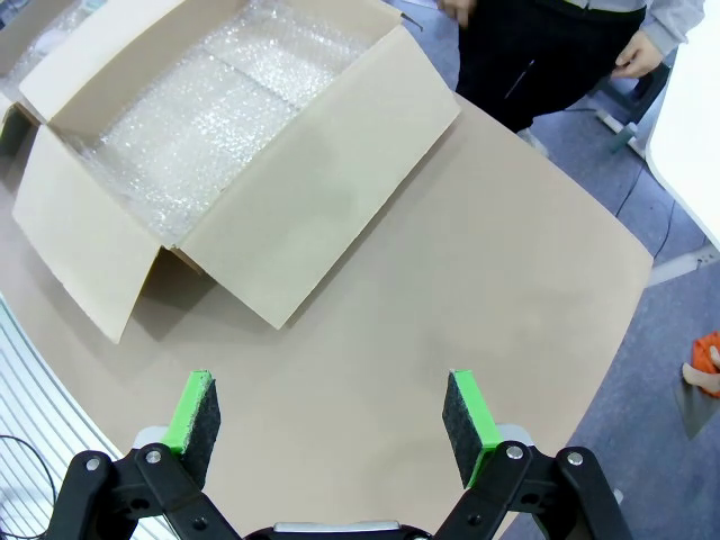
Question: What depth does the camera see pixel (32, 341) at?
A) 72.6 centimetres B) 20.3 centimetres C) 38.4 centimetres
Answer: C

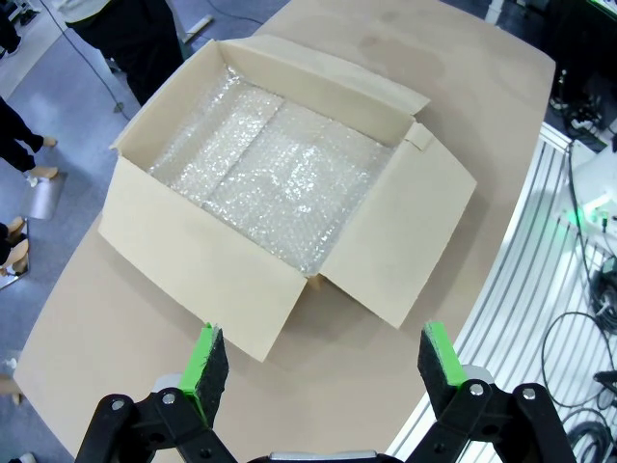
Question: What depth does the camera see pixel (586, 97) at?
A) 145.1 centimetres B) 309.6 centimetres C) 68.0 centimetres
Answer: A

